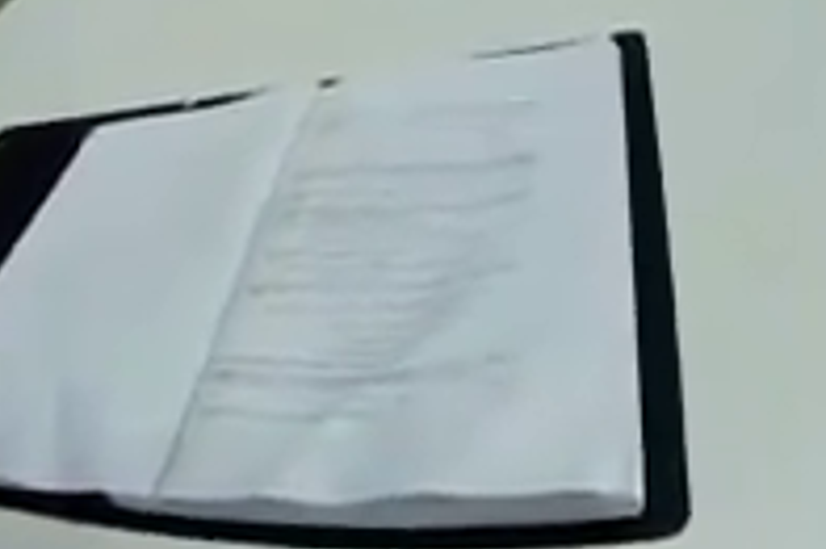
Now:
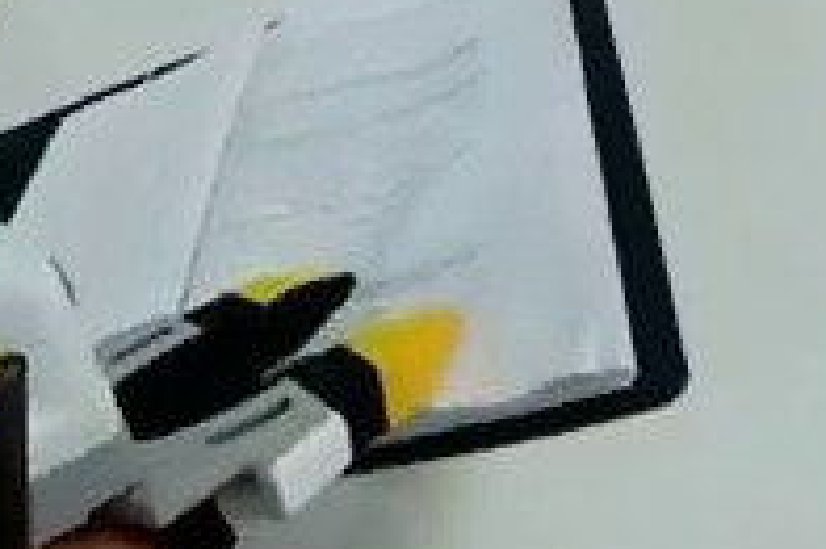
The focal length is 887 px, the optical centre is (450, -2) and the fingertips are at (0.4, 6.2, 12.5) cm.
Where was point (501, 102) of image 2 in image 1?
[548, 219]
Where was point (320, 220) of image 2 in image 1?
[355, 298]
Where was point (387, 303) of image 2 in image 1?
[414, 392]
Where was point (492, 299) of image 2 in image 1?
[516, 406]
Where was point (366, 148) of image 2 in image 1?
[410, 237]
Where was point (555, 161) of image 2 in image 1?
[592, 284]
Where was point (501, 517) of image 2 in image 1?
out of view
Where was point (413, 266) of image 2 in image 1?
[442, 361]
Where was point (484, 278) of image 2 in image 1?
[510, 385]
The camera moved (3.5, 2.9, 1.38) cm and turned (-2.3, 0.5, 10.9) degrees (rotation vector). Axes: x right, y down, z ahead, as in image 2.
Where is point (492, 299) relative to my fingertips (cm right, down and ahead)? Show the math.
Match in image 1: (516, 406)
Lens distortion: too large to triangulate
Depth by eye ~ 28.7 cm
Right of the camera ~ 1.4 cm
Down from the camera ~ 10.2 cm
From the fingertips = (right, down, depth) - fingertips = (1.4, 10.2, 28.7) - (0.4, 6.2, 12.5) = (1.0, 4.0, 16.2) cm
If I closed now, would that point be between the fingertips? no
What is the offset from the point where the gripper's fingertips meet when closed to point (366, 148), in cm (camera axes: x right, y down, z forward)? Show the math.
Match in image 1: (410, 237)
Lens distortion: small
Corrected for the turn = (410, 237) rotated by (2.3, -0.5, -10.9) degrees = (445, 203)
Disparity in x = 445 - 366 = 79 px
Pixels from centre = 445 - 450 = -5 px
Depth = (focal length * move right - pixels from centre * move ahead) / disparity = (887 * 3.5 - (-5) * 1.38) / 79 = (3104.5 - (-6.9)) / 79 = 3111.4 / 79 = 39.4 cm
Right of the camera ~ -3.8 cm
Down from the camera ~ 6.8 cm
From the fingertips = (right, down, depth) - fingertips = (-3.8, 6.8, 39.4) - (0.4, 6.2, 12.5) = (-4.2, 0.6, 26.9) cm
If I closed now, would that point be between the fingertips? no
